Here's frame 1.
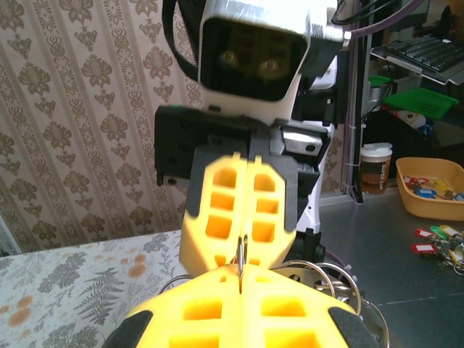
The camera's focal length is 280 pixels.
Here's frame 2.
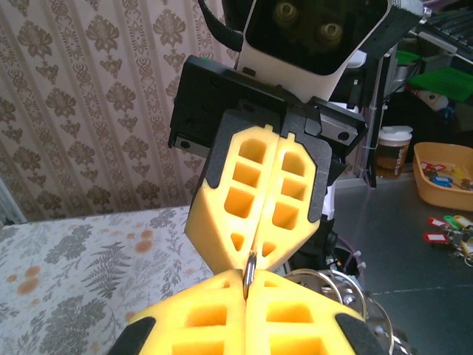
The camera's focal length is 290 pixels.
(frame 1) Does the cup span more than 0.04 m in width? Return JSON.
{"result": true}
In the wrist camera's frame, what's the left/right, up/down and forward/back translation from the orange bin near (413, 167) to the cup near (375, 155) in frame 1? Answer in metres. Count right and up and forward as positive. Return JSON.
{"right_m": -0.157, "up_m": 0.030, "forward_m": -0.079}
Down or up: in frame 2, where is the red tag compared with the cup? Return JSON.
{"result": "down"}
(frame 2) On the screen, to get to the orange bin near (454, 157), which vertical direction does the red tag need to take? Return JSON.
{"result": "up"}
